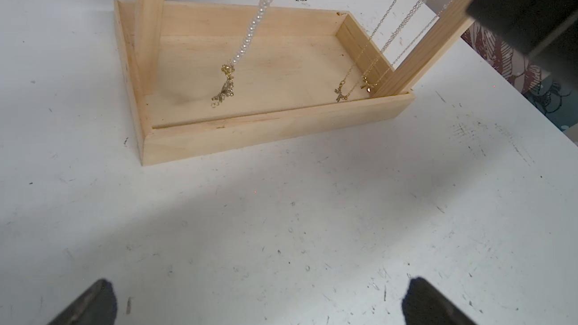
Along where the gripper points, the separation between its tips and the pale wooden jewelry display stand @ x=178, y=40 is 27 cm.
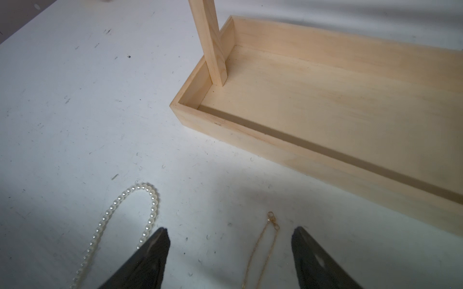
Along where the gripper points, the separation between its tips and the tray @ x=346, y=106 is 12 cm.
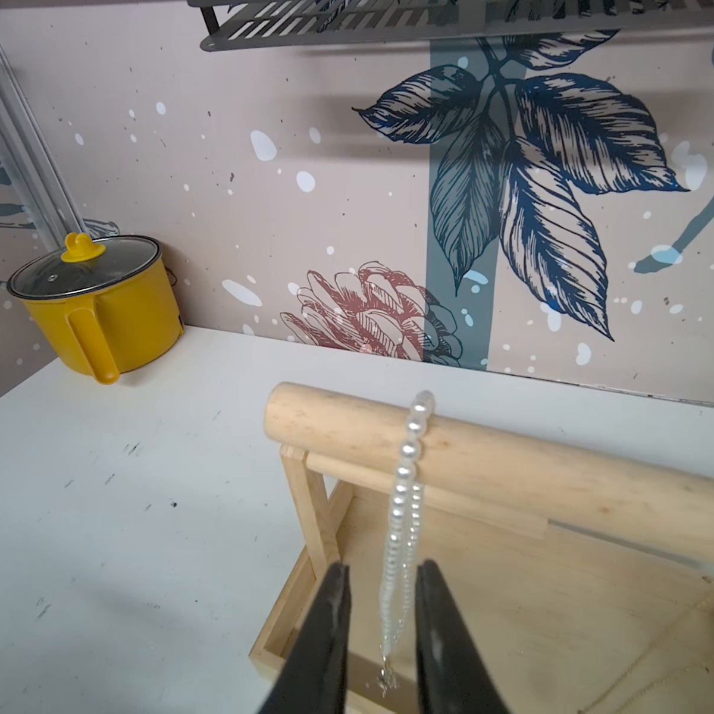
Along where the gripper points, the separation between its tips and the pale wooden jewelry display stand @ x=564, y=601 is 13 cm.
